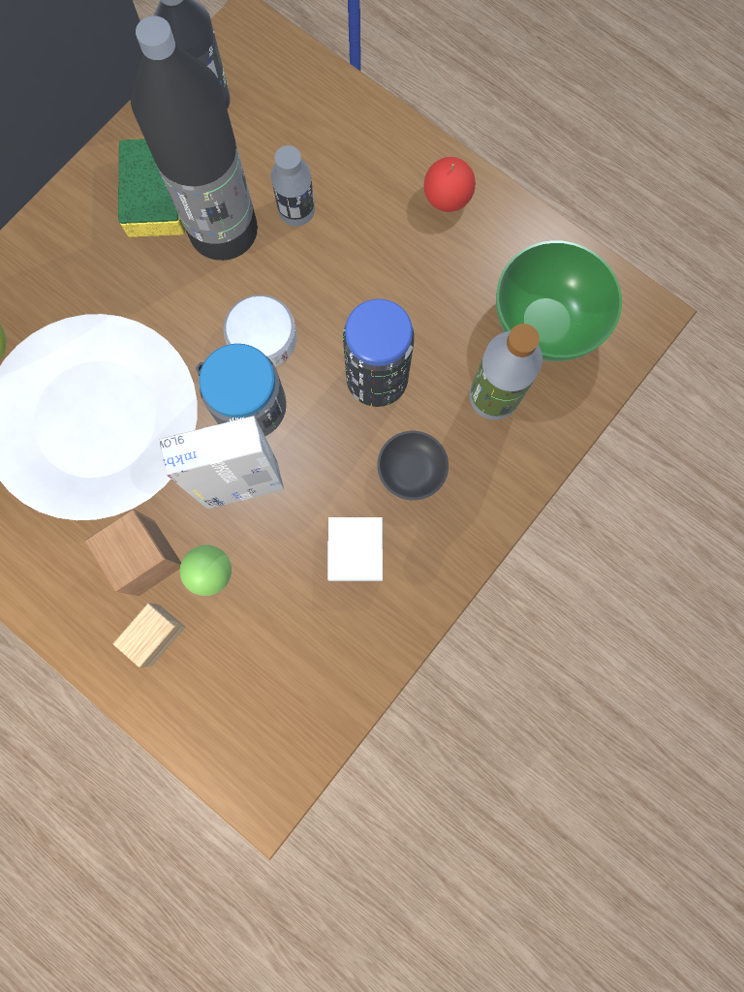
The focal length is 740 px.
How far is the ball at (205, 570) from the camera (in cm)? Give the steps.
Actual size ≈ 5.4 cm
Edges: (180, 570), (231, 570)
Size in the image = 231 - 180 = 51 px
Depth = focal length * actual size / size in the image = 740 * 5.4 / 51 = 78.4 cm
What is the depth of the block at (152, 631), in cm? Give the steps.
Actual size ≈ 6.3 cm
Edges: (129, 658), (169, 612)
Size in the image = sqrt((169 - 129)^2 + (658 - 612)^2) = 61 px
Depth = focal length * actual size / size in the image = 740 * 6.3 / 61 = 76.4 cm
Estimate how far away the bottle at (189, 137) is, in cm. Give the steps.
Actual size ≈ 8.4 cm
Edges: (152, 154), (229, 120)
Size in the image = sqrt((229 - 152)^2 + (154 - 120)^2) = 84 px
Depth = focal length * actual size / size in the image = 740 * 8.4 / 84 = 74.0 cm
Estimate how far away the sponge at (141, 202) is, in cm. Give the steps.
Actual size ≈ 11.0 cm
Edges: (119, 151), (156, 235)
Size in the image = sqrt((156 - 119)^2 + (235 - 151)^2) = 92 px
Depth = focal length * actual size / size in the image = 740 * 11.0 / 92 = 88.5 cm
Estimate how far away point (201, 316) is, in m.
0.919
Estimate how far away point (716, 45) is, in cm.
197.0
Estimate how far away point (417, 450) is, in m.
0.883
